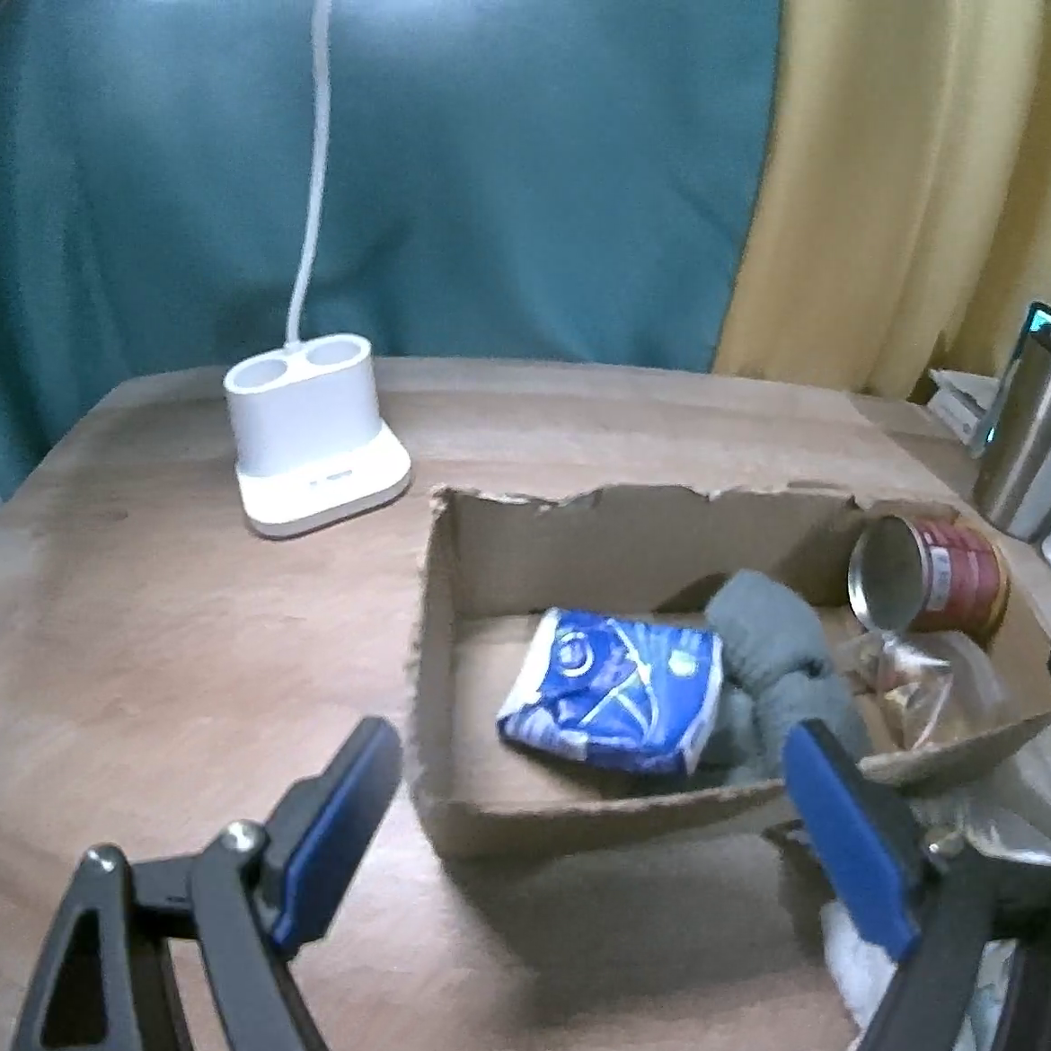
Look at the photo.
For my lab report, what is the width of the blue packet near (623, 695)? I need it in centimeters. Leave out the unit.
7.2
How far from the camera would you say the torn cardboard box near (613, 549) is? I need it in centimeters. Leave out the unit.
22.6
I want to know how far the blue packet near (623, 695) is from the red can near (917, 573). I need it in centimeters. Leave out the unit.
13.1
Tell me how far into the scene the blue packet near (623, 695) sits, measured from the camera. I need it in centimeters. Leave out the unit.
18.5
